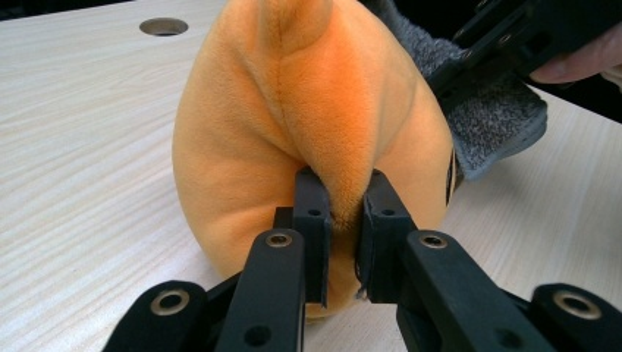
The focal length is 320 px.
measured distance the spot at (555,116) to the spot at (524,126) (metres)	0.207
nearer item, the spot at (270,172) vs the spot at (566,277)	spot at (270,172)
the spot at (103,148) depth (from camera) (metres)	0.208
depth order the spot at (436,141) vs the spot at (524,126) - farther	spot at (524,126)
depth of the spot at (555,116) (metres)	0.324
